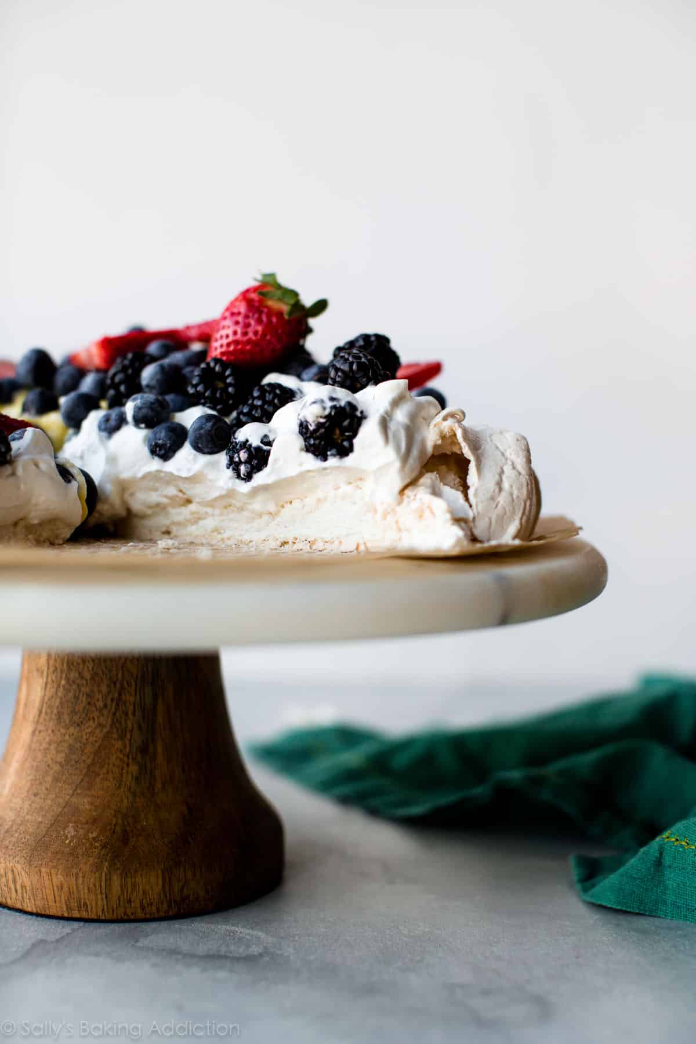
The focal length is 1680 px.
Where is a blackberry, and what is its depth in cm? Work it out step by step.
Location: (374, 350)
Opposite edges: (347, 340), (399, 361)
Apparent size = √((399 - 347)² + (361 - 340)²) = 56 px
Real size ≈ 2.4 cm
Depth = focal length · real size / apparent size = 1680 · 2.4 / 56 = 72.0 cm
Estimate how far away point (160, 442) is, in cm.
70.0
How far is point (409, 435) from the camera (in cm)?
65.9
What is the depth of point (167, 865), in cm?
69.2
